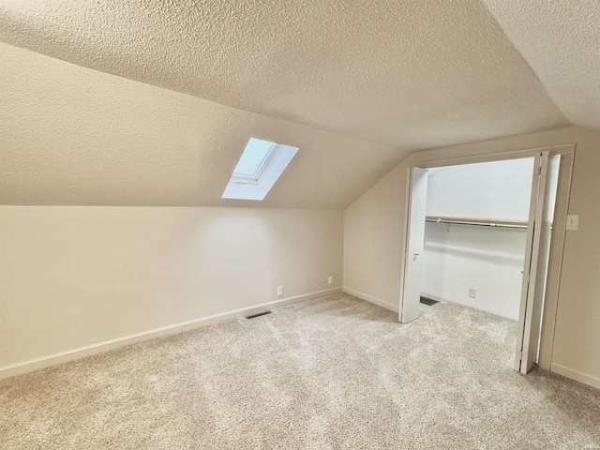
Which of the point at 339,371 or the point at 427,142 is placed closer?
the point at 339,371

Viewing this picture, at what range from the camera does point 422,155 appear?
2.80m

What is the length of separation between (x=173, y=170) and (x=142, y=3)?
133 cm

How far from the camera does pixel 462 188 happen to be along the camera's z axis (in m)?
3.32

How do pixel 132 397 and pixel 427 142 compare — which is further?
pixel 427 142

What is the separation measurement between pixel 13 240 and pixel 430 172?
4.31 m

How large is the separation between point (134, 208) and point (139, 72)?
1.42 m

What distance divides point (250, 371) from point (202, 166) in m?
1.68

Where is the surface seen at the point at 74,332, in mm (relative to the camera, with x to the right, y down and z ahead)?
(-1888, 899, 2139)

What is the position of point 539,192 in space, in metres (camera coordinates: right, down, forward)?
(1.78, -0.24, 1.90)

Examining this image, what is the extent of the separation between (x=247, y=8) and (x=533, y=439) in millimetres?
2497

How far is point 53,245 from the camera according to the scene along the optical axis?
2.02m

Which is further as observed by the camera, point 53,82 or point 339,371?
point 339,371

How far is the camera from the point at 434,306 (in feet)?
10.8

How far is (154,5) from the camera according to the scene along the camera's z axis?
840mm

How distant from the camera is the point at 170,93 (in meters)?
1.45

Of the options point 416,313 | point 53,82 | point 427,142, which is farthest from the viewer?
point 416,313

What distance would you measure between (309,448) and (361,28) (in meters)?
1.96

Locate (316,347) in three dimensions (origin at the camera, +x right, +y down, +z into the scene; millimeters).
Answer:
(150, 1115, 2328)

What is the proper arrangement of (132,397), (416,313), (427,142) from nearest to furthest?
(132,397) → (427,142) → (416,313)

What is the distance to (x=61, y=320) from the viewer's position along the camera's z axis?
209cm

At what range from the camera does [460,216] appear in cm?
333

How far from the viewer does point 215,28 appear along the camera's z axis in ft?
3.11
